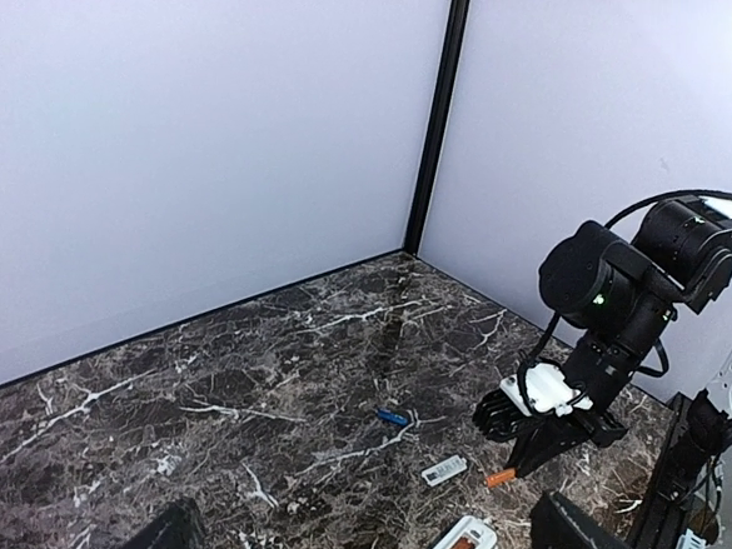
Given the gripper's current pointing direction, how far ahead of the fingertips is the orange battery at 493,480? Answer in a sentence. The forward distance from the fingertips along the approach axis to the orange battery at 493,480 is 19.1 cm.
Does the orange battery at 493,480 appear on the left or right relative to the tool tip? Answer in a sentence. Relative to the gripper, the orange battery at 493,480 is on the right.
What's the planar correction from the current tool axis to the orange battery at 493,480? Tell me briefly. You'd move 11.7 cm right and 21.1 cm down.
